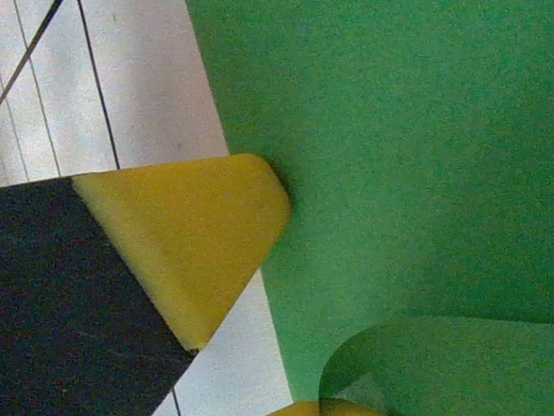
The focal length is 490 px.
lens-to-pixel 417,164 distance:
77 millimeters
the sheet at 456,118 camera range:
69 millimeters
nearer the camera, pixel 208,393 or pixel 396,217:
pixel 396,217
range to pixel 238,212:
94 millimeters
